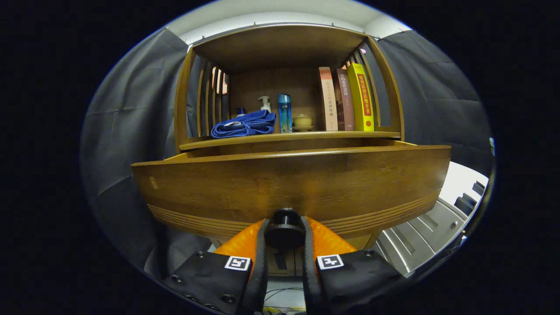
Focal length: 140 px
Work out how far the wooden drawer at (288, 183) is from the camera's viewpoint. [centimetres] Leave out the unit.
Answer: 14.7
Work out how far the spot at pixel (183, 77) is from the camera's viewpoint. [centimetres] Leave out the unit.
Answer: 25.3
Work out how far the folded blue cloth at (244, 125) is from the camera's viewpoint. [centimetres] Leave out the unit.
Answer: 37.9
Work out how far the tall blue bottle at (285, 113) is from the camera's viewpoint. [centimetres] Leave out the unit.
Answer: 56.3
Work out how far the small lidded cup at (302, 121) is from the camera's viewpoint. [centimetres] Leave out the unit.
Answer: 54.2
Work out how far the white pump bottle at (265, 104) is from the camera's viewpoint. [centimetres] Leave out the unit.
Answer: 57.6
